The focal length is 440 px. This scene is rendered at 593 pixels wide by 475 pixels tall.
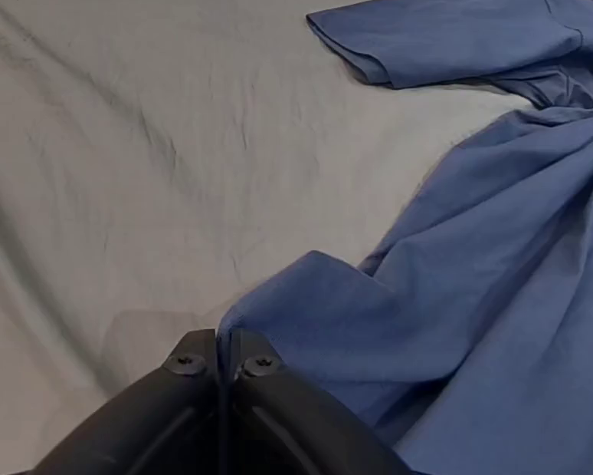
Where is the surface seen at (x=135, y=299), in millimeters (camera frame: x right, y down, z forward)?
(-74, 31, 197)

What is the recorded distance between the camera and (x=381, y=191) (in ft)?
0.810

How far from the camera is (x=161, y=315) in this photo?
0.196 metres

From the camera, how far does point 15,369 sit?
0.558ft

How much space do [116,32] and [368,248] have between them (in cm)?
23.6

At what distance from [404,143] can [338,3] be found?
15.2 cm

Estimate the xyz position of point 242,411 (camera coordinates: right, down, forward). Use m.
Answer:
(-0.010, 0.037, 0.089)

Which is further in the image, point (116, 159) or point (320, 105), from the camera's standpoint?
point (320, 105)

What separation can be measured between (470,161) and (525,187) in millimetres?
35

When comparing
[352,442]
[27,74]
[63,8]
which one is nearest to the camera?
[352,442]

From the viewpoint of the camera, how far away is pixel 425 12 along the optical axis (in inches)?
11.88

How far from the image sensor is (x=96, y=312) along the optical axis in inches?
7.50

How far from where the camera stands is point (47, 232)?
0.664 feet

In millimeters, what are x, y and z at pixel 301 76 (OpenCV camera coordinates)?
(5, -107, 280)

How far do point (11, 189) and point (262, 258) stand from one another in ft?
0.480

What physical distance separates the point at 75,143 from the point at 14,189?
0.149 ft

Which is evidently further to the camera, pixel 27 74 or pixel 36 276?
pixel 27 74

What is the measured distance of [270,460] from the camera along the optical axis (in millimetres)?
81

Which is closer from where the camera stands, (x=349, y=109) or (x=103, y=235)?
(x=103, y=235)

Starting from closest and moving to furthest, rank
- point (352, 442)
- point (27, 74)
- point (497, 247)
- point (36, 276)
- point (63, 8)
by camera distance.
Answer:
point (352, 442) < point (36, 276) < point (497, 247) < point (27, 74) < point (63, 8)

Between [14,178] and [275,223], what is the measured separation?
15.1 centimetres

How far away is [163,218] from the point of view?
0.218 meters

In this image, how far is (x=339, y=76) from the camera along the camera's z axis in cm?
28.6
